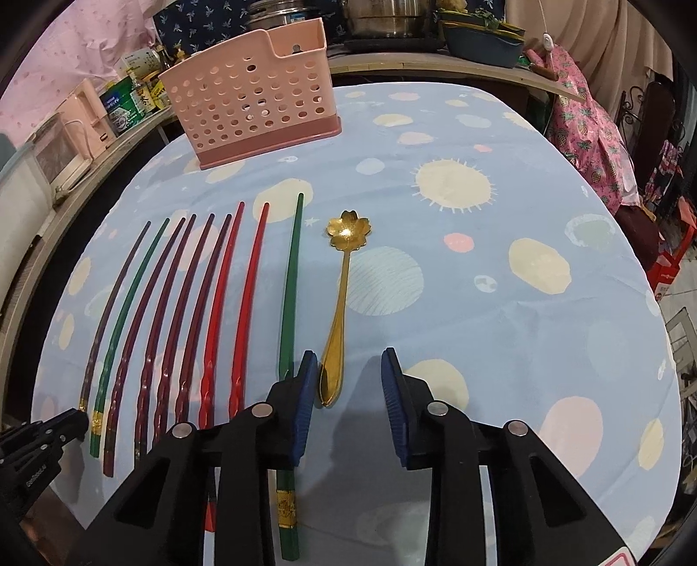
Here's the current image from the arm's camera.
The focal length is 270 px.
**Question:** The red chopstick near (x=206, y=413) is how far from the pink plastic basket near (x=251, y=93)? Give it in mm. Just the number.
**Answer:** 287

